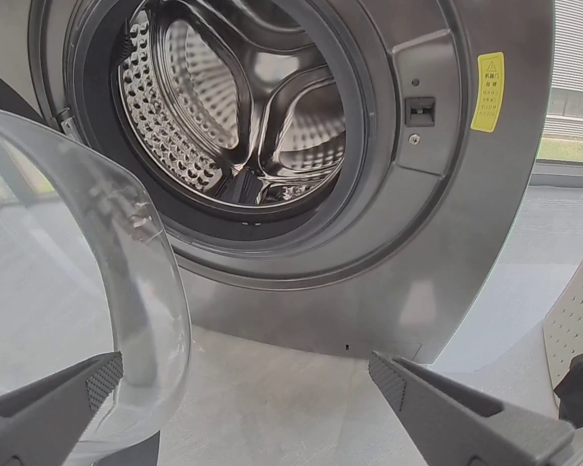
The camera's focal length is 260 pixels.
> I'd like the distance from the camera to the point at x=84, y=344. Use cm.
It's about 58.2 centimeters away.
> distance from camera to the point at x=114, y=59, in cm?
Estimated at 21.2 centimeters.
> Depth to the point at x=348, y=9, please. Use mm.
It's about 136 millimeters away.
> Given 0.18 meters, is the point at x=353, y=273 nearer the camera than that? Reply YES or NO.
NO
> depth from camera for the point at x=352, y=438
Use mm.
I'd estimate 389 millimeters.
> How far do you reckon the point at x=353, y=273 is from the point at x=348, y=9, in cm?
Just about 25.4 centimeters.
